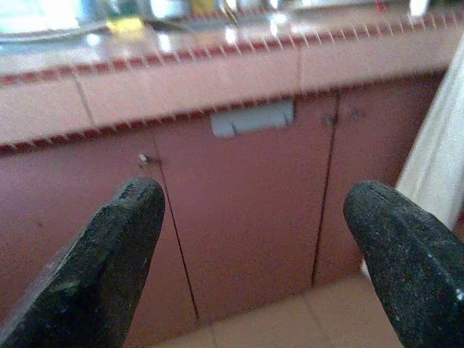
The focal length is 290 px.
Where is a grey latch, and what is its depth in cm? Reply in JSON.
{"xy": [253, 118], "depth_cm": 48.1}
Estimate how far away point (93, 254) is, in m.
0.061
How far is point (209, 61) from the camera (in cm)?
36.3
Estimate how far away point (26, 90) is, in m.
0.324
